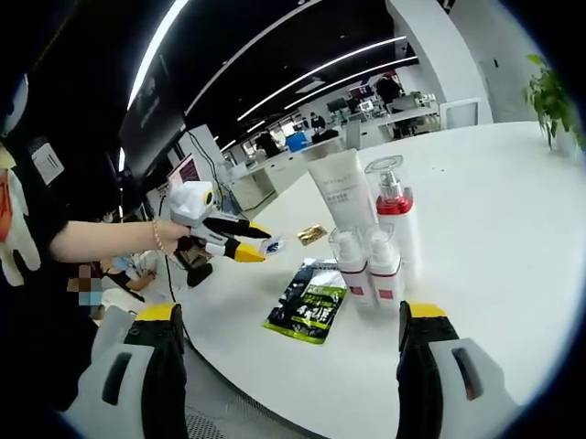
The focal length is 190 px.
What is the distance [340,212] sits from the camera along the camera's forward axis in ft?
0.708

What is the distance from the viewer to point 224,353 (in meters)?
0.248

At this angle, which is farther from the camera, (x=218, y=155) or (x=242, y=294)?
(x=218, y=155)

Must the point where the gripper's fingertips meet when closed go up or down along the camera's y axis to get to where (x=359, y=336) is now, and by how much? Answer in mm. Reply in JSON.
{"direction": "down", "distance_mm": 84}

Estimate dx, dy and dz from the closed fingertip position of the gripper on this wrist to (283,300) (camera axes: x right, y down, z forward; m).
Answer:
(-0.023, 0.080, 0.181)

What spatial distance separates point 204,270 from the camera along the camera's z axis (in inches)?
21.50

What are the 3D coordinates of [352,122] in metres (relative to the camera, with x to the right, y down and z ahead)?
(0.732, -1.150, 1.973)

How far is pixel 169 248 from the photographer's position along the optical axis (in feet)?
1.010

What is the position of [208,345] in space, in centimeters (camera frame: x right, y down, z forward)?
(-15.0, 22.8, 27.6)

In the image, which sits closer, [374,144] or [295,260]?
[295,260]

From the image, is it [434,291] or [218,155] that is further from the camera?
[218,155]

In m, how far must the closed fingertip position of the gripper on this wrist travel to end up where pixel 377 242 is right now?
0.076

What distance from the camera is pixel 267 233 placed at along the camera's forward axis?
0.375m

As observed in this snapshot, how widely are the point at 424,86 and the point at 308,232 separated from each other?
622.3cm

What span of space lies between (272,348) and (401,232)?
0.226 metres

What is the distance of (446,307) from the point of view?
15.4 centimetres

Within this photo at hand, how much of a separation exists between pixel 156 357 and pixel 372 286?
7.88 inches

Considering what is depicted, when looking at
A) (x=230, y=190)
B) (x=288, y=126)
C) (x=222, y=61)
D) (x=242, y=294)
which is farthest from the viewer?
(x=288, y=126)

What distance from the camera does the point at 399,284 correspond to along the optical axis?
16.3 cm

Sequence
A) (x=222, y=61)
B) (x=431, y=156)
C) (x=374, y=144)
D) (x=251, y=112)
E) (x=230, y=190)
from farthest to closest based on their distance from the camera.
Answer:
(x=251, y=112) > (x=230, y=190) > (x=222, y=61) > (x=374, y=144) > (x=431, y=156)

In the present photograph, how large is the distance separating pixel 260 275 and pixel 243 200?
362.8cm

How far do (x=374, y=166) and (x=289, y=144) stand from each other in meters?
2.983

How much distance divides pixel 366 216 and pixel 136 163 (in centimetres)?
105.3

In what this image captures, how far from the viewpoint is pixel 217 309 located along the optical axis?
14.39 inches

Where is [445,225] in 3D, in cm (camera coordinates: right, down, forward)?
(27.1, 0.9, 25.9)

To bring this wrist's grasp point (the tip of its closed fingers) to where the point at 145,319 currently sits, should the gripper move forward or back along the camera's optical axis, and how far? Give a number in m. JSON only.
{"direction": "back", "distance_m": 0.058}

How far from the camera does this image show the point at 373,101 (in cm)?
396.2
